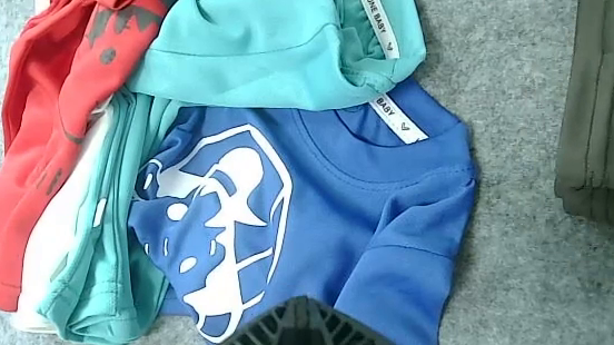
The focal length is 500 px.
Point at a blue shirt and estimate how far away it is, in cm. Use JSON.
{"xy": [362, 208], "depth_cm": 26.6}
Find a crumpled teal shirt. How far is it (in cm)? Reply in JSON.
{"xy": [261, 46], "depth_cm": 27.1}
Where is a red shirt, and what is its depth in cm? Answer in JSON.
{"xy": [47, 114], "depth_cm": 32.0}
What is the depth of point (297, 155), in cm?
28.6
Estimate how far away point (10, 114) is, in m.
0.329
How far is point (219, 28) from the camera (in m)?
0.270
